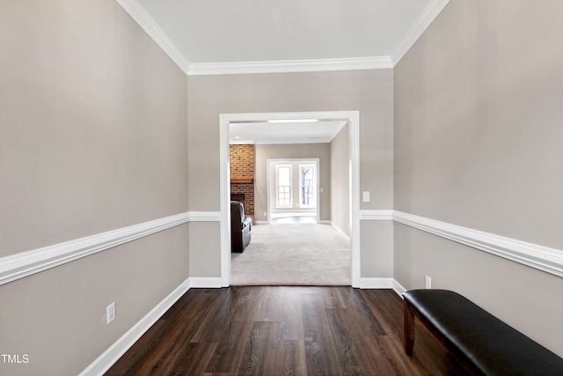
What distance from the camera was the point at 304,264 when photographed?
3805mm

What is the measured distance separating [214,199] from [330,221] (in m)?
5.63

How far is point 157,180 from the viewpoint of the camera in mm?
2297

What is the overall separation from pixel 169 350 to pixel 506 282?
90.1 inches

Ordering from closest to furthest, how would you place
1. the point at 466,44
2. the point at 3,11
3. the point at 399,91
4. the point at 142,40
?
1. the point at 3,11
2. the point at 466,44
3. the point at 142,40
4. the point at 399,91

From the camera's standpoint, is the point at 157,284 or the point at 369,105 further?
the point at 369,105

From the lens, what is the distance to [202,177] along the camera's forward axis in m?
3.01

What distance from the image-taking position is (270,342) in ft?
6.30

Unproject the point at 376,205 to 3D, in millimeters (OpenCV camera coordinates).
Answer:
(1150, 214, 2930)

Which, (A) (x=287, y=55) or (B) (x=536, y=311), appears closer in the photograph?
(B) (x=536, y=311)

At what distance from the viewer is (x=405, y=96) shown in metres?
2.57

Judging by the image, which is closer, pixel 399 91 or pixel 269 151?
pixel 399 91

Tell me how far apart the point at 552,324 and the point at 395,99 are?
7.79 ft

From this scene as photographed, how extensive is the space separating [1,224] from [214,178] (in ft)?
6.55

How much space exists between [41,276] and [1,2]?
1.28 metres

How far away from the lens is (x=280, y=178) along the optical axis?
10.5 metres

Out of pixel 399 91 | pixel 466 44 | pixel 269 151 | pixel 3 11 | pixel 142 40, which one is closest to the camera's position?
pixel 3 11

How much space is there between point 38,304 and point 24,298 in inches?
3.4

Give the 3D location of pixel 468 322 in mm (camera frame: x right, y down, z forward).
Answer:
(1007, 725, 1298)

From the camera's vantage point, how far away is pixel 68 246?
4.46 feet

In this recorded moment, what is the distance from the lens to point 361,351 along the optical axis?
5.90 feet

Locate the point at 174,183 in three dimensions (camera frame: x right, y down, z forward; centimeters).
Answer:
(-117, -5, 265)

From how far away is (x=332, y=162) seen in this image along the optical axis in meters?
7.60
